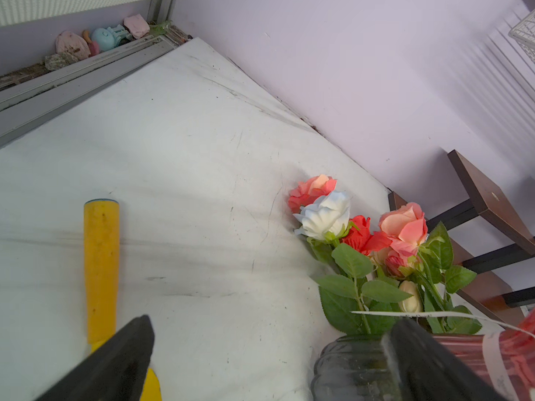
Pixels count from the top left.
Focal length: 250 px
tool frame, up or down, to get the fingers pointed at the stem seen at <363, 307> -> down
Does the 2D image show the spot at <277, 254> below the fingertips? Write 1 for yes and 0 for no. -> 0
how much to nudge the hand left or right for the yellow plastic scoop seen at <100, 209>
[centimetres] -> 14.2 centimetres left
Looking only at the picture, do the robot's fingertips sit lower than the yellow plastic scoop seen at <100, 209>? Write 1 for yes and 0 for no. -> 1
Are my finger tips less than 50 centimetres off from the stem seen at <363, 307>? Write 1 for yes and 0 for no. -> 1
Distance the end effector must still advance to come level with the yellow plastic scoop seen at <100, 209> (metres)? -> 0.112 metres
